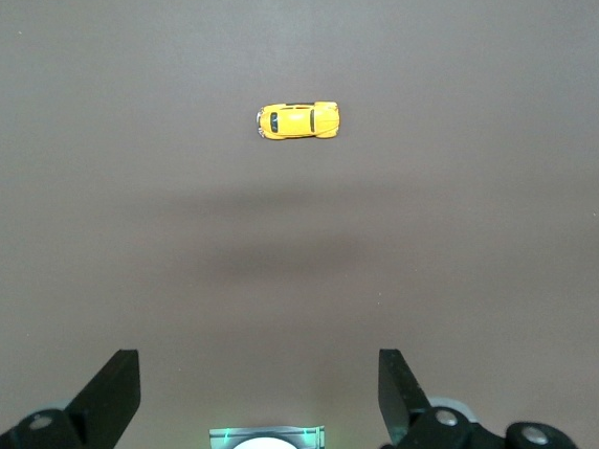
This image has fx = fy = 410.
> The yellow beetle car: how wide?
about 4.3 centimetres
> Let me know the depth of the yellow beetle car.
about 52.5 centimetres
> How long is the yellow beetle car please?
about 10.9 centimetres
